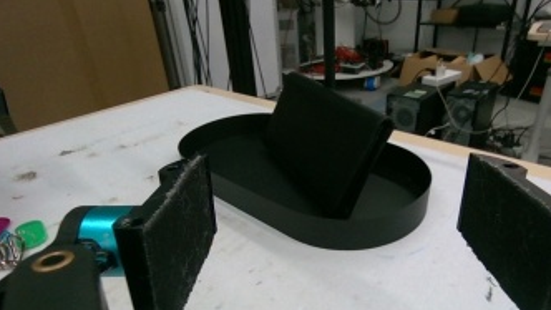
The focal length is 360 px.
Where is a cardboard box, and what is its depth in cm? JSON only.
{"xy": [490, 70], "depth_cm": 228.6}
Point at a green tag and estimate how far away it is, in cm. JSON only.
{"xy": [30, 231], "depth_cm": 32.2}
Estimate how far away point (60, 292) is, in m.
0.057
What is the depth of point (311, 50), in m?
3.072
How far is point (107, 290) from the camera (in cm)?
26.0
